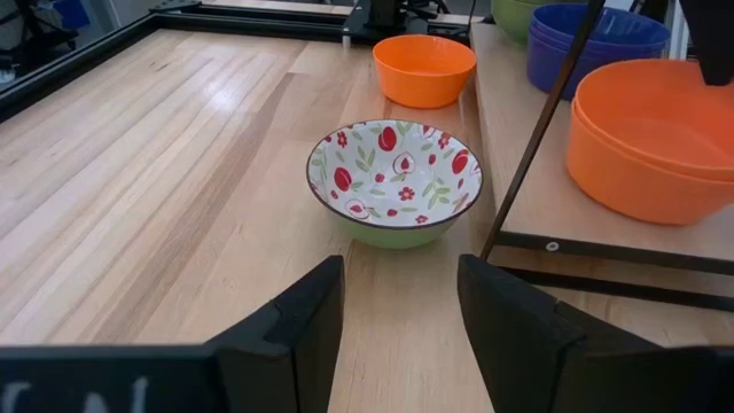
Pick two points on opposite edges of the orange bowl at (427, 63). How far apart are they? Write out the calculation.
Actual size ~ 10.1 cm
Edge pixels: (377, 71), (470, 71)
Size in pixels = 470 - 377 = 93 px
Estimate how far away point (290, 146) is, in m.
0.365
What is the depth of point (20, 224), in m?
0.279
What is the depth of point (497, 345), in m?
0.082
